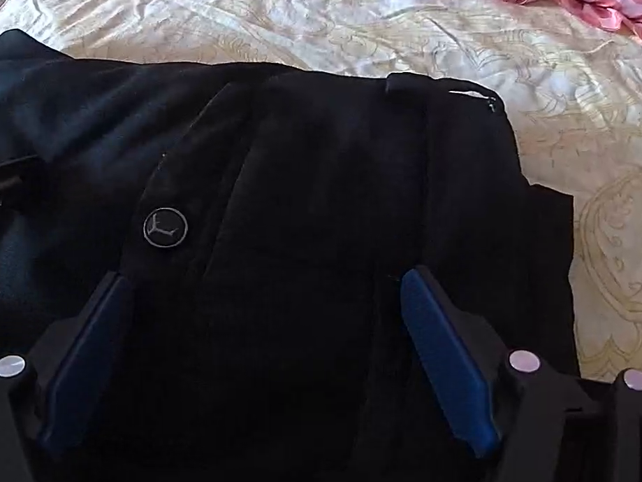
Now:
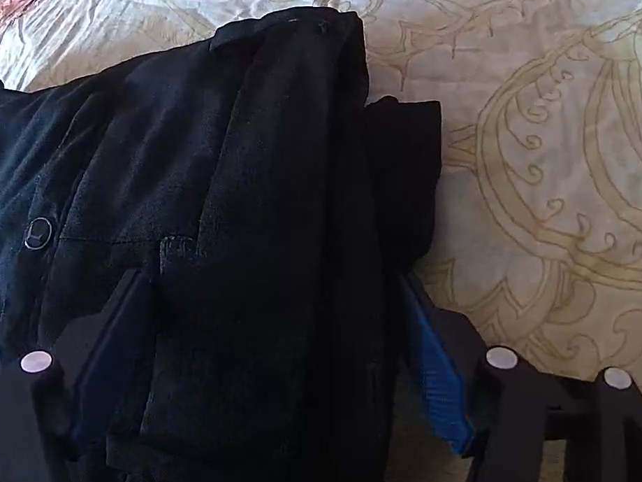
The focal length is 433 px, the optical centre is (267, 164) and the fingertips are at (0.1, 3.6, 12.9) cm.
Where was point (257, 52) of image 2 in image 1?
[427, 109]
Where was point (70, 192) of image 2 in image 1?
[221, 186]
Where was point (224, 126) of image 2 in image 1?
[423, 169]
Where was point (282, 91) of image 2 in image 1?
[476, 154]
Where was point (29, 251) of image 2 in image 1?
[152, 247]
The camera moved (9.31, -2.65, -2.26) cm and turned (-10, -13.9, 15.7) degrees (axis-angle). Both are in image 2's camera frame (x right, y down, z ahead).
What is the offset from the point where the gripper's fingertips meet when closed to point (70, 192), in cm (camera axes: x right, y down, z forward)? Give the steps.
In image 1: (221, 186)
Lens distortion: large, but it has little effect on this depth
Corrected for the turn = (221, 186) rotated by (10, 13.9, -15.7) degrees = (323, 108)
Parallax in x = 323 - 70 = 253 px
Pixels from centre = 323 - 267 = 56 px
Depth = (focal length * move right - pixels from centre * move ahead) / parallax = (433 * 9.31 - 56 * (-2.26)) / 253 = (4031.23 - (-126.56)) / 253 = 4157.79 / 253 = 16.4 cm
Right of the camera ≈ -8.1 cm
Down from the camera ≈ 1.1 cm
From the fingertips = (right, down, depth) - fingertips = (-8.1, 1.1, 16.4) - (0.1, 3.6, 12.9) = (-8.2, -2.5, 3.5) cm
Is that point where the fingertips would close? no
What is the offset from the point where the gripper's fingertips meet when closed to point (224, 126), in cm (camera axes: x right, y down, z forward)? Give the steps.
In image 1: (423, 169)
Lens distortion: small
Corrected for the turn = (423, 169) rotated by (10, 13.9, -15.7) degrees = (544, 24)
Parallax in x = 544 - 224 = 320 px
Pixels from centre = 544 - 267 = 277 px
Depth = (focal length * move right - pixels from centre * move ahead) / parallax = (433 * 9.31 - 277 * (-2.26)) / 320 = (4031.23 - (-626.02)) / 320 = 4657.25 / 320 = 14.6 cm
Right of the camera = (x - centre x) * depth / focal length = (224 - 267) * 14.6 / 433 = -1.4 cm
Down from the camera = (y - centre y) * depth / focal length = (126 - 164) * 14.6 / 433 = -1.3 cm
From the fingertips = (right, down, depth) - fingertips = (-1.4, -1.3, 14.6) - (0.1, 3.6, 12.9) = (-1.5, -4.9, 1.7) cm
Is that point where the fingertips would close? no
